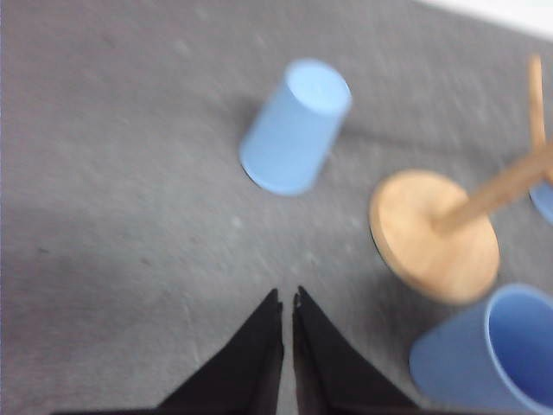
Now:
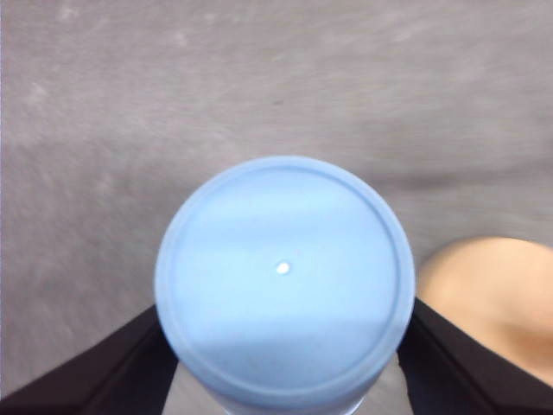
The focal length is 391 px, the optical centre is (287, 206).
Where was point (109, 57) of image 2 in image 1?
[218, 37]
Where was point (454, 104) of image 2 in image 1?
[411, 107]
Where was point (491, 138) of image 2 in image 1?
[430, 129]
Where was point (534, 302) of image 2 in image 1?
[442, 205]
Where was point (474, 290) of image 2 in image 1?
[409, 191]
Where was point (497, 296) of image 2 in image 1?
[421, 197]
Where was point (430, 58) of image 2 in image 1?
[401, 81]
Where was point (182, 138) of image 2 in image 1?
[255, 86]
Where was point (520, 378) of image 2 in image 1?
on the gripper
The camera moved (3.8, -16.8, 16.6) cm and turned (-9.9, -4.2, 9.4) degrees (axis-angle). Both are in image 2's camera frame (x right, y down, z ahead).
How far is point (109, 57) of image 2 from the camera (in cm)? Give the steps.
In image 1: (218, 37)
Lens distortion: small
With the camera's turn undone = (218, 37) rotated by (9.9, 4.2, -9.4) degrees = (208, -34)
Disparity in x = 208 - 109 = 99 px
Pixels from centre = 208 - 287 = -79 px
Depth = (focal length * move right - pixels from centre * move ahead) / disparity = (391 * 3.8 - (-79) * 16.6) / 99 = (1485.8 - (-1311.4)) / 99 = 2797.2 / 99 = 28.3 cm
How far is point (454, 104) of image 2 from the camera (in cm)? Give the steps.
In image 1: (411, 107)
Lens distortion: small
With the camera's turn undone = (411, 107) rotated by (9.9, 4.2, -9.4) degrees = (427, 4)
Disparity in y = 4 - 104 = -100 px
Pixels from centre = 4 - 206 = -202 px
Depth = (focal length * move down - pixels from centre * move ahead) / disparity = (391 * (-16.8) - (-202) * 16.6) / (-100) = (-6568.8 - (-3353.2)) / (-100) = -3215.6 / (-100) = 32.2 cm
